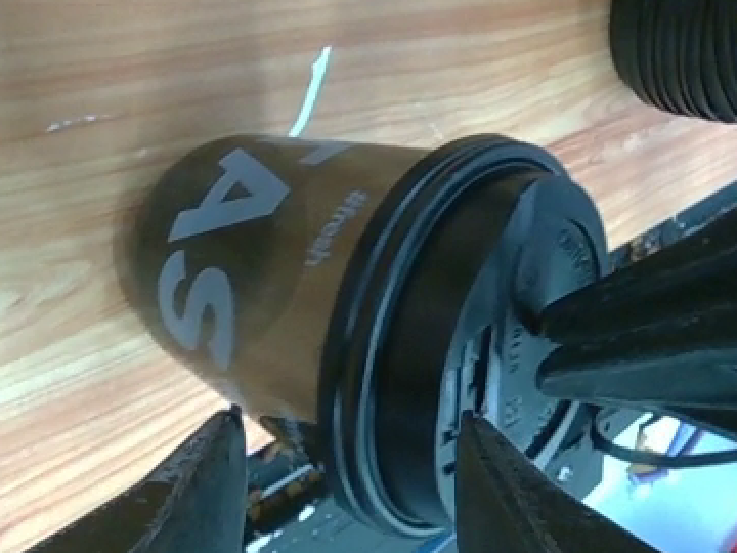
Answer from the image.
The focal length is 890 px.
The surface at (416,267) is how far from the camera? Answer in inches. Maybe 6.4 inches.
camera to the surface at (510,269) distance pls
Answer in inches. The surface at (510,269) sits about 6.7 inches away.
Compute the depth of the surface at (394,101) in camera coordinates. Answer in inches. That's 11.7 inches.
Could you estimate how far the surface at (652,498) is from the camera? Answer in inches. It's about 23.7 inches away.
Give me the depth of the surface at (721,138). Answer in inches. I'd estimate 20.5 inches.
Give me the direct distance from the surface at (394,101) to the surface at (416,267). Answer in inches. 5.8 inches
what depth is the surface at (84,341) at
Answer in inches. Somewhere near 9.0 inches.
